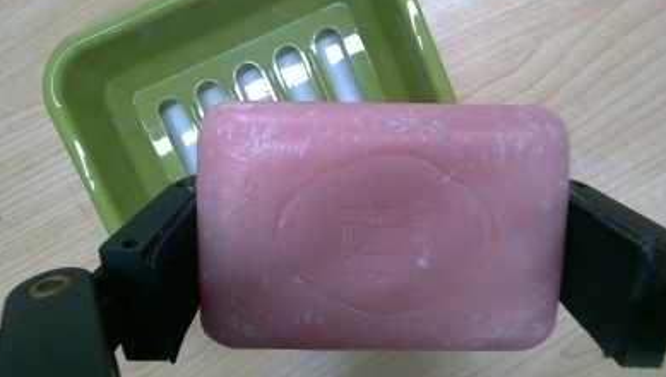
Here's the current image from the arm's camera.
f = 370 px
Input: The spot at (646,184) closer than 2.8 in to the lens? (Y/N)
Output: N
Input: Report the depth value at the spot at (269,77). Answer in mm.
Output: It's 146 mm away.
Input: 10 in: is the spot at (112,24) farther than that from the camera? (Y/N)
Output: N
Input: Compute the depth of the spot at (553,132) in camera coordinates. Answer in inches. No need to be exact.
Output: The spot at (553,132) sits about 3 in away.
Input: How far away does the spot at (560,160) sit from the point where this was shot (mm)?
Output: Estimated at 70 mm.
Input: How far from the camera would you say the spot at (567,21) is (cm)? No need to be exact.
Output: It's 16 cm away.
